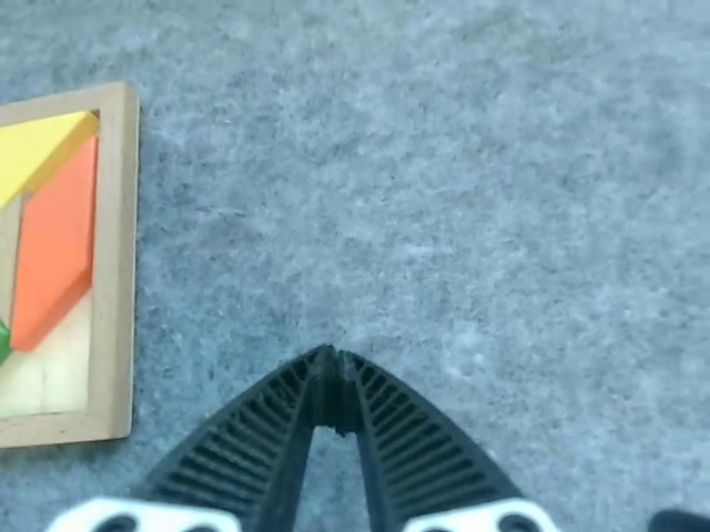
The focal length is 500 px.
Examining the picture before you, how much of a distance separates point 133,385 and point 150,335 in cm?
1.6

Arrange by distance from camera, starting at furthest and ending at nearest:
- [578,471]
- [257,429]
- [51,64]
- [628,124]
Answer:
1. [51,64]
2. [628,124]
3. [578,471]
4. [257,429]

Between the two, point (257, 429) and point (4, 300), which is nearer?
point (257, 429)

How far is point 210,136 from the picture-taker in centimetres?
17.4

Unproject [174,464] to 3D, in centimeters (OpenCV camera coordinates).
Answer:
(-3.3, 3.4, 8.7)

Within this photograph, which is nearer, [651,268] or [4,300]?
[651,268]

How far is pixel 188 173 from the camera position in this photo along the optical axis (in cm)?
17.2

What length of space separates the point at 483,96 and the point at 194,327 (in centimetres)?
11.7

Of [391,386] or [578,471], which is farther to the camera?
[578,471]

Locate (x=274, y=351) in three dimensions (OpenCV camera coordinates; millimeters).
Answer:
(-28, 26, 151)

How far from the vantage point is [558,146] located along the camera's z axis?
0.153 m

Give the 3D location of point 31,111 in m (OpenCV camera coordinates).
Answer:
(-0.120, -0.055, 0.179)

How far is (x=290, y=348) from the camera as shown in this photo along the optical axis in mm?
150

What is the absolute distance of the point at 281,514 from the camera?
0.287 feet

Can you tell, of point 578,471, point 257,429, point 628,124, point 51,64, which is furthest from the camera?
point 51,64

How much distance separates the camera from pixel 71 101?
177 millimetres

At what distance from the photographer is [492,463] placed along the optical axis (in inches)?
3.48

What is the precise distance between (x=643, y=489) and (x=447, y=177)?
10.0 centimetres

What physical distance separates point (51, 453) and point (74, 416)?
19mm

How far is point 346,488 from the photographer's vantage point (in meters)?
0.138

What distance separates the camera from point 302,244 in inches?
6.22

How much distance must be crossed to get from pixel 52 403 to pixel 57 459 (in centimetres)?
1.7
